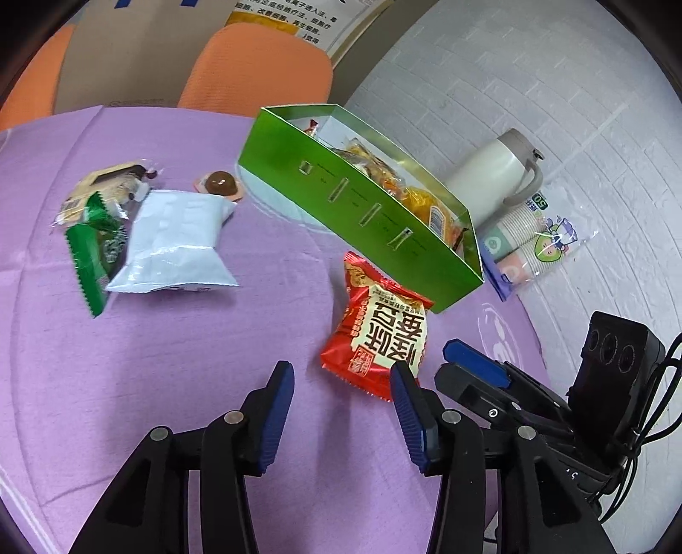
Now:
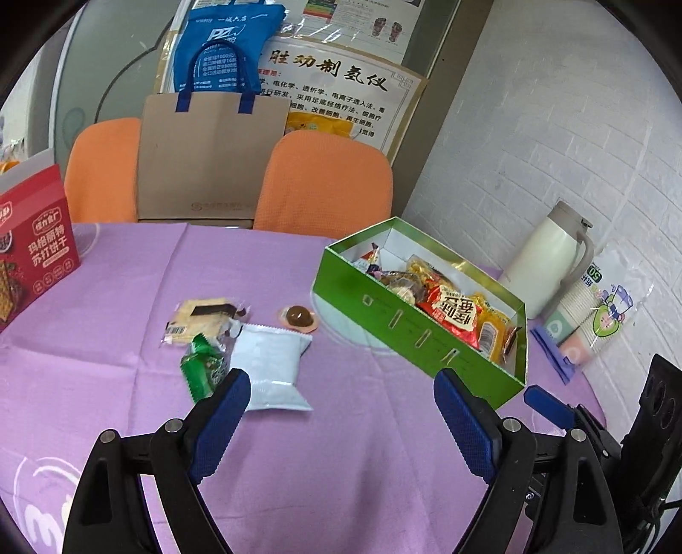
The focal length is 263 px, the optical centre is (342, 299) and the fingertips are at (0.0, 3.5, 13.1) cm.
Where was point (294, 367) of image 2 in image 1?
[215, 230]
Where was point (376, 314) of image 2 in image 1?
[314, 185]
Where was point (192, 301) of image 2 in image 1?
[96, 172]
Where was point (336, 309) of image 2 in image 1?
[265, 182]
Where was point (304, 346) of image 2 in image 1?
[228, 212]
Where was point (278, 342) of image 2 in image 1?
[196, 201]
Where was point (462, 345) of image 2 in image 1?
[416, 224]
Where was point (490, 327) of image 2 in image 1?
[440, 214]
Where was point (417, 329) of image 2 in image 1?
[364, 202]
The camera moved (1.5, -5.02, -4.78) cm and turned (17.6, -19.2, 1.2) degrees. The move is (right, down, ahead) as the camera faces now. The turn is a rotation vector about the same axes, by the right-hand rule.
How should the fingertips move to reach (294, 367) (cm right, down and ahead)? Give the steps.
Same point in image 1: (215, 230)
Lens distortion: too large to triangulate
Estimated depth ~ 21.0 cm
Right of the camera ~ -3.9 cm
Down from the camera ~ 5.6 cm
Offset = (right, down, depth) - fingertips = (-3.9, 5.6, 21.0) - (0.0, 3.5, 13.1) = (-3.9, 2.1, 7.9) cm
Between the fingers? no
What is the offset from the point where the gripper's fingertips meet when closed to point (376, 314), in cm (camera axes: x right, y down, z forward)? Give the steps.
Same point in image 1: (314, 185)
Lens distortion: too large to triangulate
Estimated depth ~ 29.4 cm
Right of the camera = (x - centre x) * depth / focal length = (376 - 342) * 29.4 / 263 = 3.8 cm
Down from the camera = (y - centre y) * depth / focal length = (314 - 299) * 29.4 / 263 = 1.7 cm
Offset = (right, down, depth) - fingertips = (3.8, 1.7, 29.4) - (0.0, 3.5, 13.1) = (3.8, -1.8, 16.3) cm
Between the fingers? no
